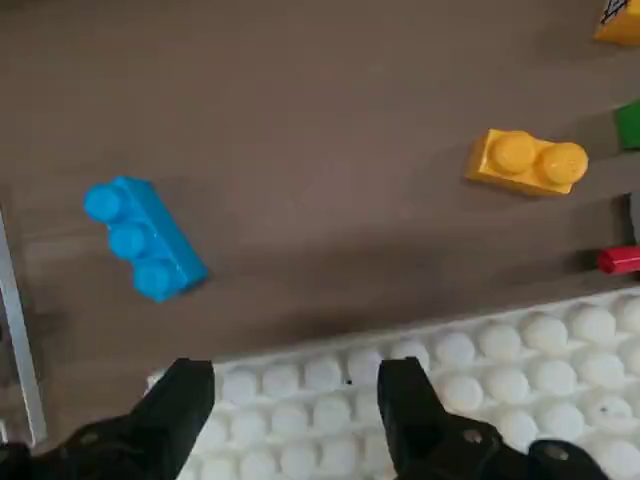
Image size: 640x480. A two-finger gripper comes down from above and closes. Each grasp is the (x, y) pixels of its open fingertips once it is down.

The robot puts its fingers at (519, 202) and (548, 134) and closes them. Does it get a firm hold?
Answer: Yes

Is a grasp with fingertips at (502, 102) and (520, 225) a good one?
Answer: Yes

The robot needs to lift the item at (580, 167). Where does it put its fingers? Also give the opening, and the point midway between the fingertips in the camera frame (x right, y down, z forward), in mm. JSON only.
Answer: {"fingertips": [[510, 200], [531, 130]], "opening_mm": 51, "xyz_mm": [139, -55, 270]}

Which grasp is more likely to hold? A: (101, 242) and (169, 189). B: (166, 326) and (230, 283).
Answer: A

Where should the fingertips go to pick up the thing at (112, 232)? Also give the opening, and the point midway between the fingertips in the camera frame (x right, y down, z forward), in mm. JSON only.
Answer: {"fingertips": [[118, 259], [179, 212]], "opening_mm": 62, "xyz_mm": [-135, -6, 297]}

